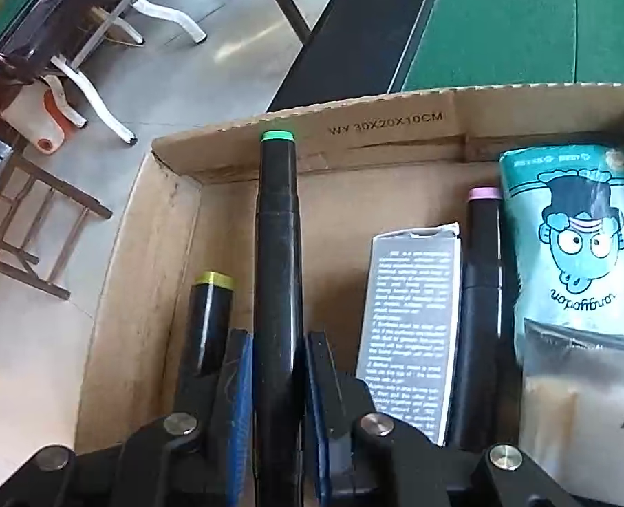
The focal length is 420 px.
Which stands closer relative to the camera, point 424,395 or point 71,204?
point 424,395

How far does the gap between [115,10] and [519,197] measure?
71.15 inches

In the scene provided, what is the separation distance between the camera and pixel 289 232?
13.9cm

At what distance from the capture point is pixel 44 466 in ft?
0.205

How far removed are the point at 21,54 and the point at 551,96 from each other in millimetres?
1359

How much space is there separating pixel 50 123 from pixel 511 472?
7.745 ft

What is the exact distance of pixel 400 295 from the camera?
0.121m

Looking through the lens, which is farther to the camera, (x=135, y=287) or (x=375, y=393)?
(x=135, y=287)

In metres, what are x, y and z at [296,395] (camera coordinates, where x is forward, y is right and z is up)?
(0.116, -0.004, -0.040)

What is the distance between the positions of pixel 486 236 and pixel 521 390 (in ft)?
0.166

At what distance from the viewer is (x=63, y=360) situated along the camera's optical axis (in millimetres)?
1334

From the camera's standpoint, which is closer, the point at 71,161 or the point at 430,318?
the point at 430,318

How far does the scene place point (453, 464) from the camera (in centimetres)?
7.4

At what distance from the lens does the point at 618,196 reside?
4.48 inches

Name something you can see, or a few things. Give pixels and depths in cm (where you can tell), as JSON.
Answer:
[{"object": "pink-capped marker", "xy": [481, 303], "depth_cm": 12.2}, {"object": "gray printed carton", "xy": [413, 331], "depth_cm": 11.6}, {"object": "clear zip bag", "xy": [619, 406]}, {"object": "teal cartoon tissue pack", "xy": [585, 248], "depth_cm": 11.2}, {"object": "green-capped marker", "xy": [276, 317], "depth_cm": 12.5}, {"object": "cardboard box", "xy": [420, 111], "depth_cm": 13.8}]

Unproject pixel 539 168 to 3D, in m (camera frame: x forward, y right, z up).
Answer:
(0.127, 0.077, 0.027)

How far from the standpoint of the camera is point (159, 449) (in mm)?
72

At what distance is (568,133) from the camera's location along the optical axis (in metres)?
0.126
